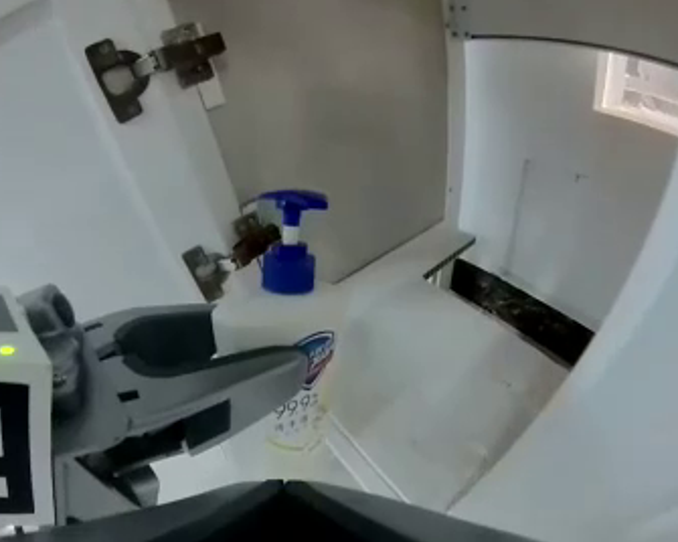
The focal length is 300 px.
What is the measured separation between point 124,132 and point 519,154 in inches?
20.94

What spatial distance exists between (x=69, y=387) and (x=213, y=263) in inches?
8.24

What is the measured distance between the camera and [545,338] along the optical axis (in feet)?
1.879

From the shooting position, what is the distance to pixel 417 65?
1.262 ft

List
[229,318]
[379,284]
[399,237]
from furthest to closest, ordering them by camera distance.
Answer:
1. [399,237]
2. [379,284]
3. [229,318]

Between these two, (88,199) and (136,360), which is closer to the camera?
(136,360)

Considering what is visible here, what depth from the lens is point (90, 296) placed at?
0.218 m

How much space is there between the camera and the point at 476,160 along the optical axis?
53.1 centimetres

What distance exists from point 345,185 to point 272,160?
10.7cm

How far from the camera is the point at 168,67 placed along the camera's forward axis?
0.630 feet

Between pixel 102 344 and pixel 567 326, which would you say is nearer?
pixel 102 344

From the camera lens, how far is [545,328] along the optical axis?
0.565 m

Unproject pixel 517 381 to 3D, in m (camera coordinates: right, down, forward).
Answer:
(0.184, 0.105, 0.284)

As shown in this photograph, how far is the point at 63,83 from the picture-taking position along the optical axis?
0.498 feet

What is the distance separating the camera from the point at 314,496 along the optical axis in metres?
0.084

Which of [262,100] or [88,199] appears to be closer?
[88,199]

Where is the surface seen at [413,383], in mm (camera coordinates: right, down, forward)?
(78, 112, 297)

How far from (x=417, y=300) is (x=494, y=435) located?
0.625 feet

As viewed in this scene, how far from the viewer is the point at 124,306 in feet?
0.796

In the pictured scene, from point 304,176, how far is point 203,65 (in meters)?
0.154

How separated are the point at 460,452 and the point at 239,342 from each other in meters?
0.217

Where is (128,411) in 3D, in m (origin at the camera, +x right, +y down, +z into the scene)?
(-0.076, 0.050, 0.088)

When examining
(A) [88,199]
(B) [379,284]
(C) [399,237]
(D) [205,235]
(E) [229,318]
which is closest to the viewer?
(E) [229,318]
